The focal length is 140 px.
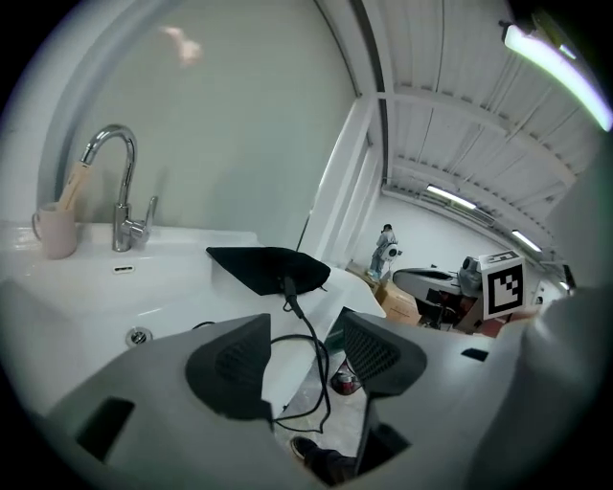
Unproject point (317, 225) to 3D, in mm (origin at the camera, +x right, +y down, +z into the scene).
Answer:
(109, -184, 1423)

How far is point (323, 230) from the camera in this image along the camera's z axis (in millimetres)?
1404

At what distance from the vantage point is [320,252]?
1.52 metres

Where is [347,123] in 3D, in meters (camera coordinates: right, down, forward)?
(0.427, -1.265, 1.235)

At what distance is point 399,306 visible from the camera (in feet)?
5.37

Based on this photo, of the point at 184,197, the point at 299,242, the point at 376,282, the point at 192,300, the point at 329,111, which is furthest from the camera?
the point at 376,282

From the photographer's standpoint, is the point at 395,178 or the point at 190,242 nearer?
the point at 190,242

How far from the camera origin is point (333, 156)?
131.4 cm

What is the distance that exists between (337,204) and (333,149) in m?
0.57

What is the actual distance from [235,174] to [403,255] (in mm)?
4284

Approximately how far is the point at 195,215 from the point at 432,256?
188.26 inches

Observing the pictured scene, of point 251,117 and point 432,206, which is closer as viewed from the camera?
point 251,117

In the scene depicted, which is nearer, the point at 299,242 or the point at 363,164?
the point at 299,242

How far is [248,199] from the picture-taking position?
27.85 inches

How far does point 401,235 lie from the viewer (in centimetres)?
357.7

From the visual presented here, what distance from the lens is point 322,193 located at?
138.2 centimetres

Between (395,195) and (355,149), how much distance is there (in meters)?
3.02

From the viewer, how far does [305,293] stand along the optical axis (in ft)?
1.33

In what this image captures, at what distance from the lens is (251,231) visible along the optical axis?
0.83 m

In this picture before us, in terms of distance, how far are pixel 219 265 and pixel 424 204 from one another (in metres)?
4.53

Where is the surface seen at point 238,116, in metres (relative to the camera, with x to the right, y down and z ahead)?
(-0.287, -0.536, 0.455)

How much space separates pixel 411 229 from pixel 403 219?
340 millimetres

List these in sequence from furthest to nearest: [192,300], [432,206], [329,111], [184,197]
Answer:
[432,206]
[329,111]
[184,197]
[192,300]
